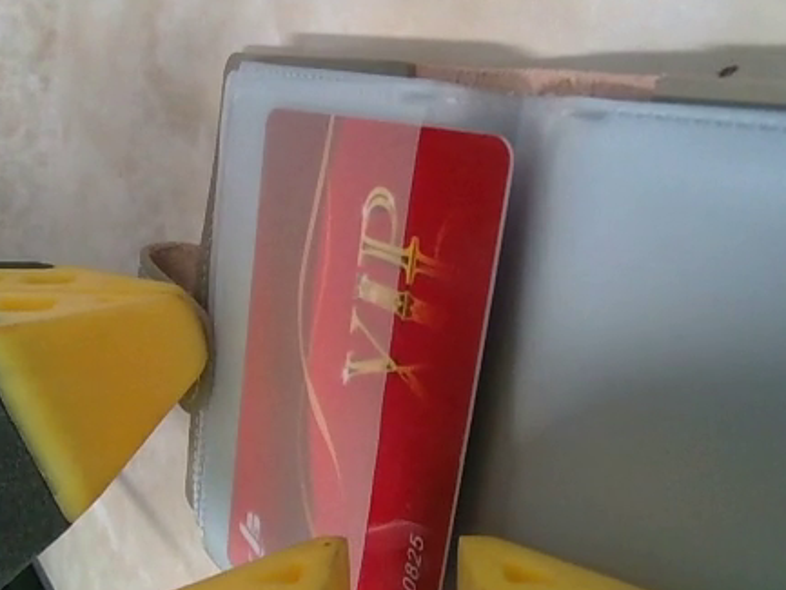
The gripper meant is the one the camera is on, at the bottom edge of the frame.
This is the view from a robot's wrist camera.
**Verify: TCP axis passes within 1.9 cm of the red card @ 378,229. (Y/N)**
N

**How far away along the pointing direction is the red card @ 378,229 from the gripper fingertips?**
2.5 cm

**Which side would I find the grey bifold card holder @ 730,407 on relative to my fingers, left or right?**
right

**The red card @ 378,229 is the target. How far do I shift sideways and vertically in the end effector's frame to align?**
left by 0.4 cm, then up by 3.8 cm

